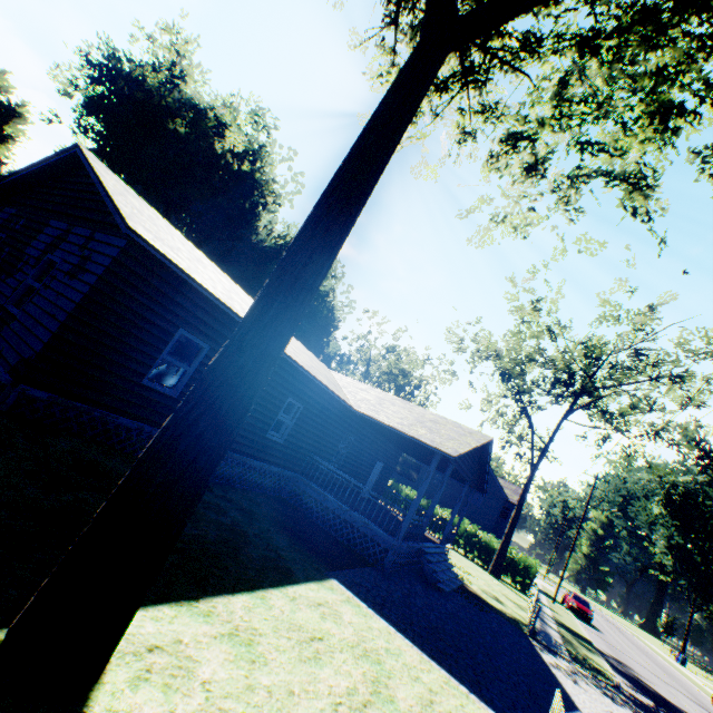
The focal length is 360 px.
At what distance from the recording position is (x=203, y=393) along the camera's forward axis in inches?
147

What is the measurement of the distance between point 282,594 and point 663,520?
72.3 m

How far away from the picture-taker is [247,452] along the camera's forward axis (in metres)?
12.1

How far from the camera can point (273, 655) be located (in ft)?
16.5

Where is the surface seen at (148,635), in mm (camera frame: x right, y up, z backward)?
(-2441, -3278, -4188)

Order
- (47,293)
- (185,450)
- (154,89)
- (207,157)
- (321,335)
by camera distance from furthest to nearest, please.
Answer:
(321,335) > (207,157) > (154,89) > (47,293) > (185,450)

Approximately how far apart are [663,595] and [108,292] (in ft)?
360

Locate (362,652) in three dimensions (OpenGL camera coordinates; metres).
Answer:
(0.11, -5.31, -6.39)

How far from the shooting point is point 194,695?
12.3ft

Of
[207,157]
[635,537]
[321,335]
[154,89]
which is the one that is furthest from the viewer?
[635,537]

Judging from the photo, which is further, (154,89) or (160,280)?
(154,89)

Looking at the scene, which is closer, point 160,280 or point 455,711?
point 455,711

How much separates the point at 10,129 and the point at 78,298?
223 feet

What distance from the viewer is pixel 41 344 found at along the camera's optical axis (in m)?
6.88

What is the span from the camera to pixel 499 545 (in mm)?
27391

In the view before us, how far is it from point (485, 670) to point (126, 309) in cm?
1188

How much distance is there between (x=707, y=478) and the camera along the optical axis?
52.0m

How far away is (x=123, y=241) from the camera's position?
24.6 ft

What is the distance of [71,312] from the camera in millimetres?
7035

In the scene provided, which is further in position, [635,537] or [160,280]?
[635,537]

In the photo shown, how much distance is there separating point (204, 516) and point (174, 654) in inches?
180

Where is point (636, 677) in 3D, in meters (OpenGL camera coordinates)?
(14.52, -16.65, -18.47)

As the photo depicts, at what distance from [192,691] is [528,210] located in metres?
11.5
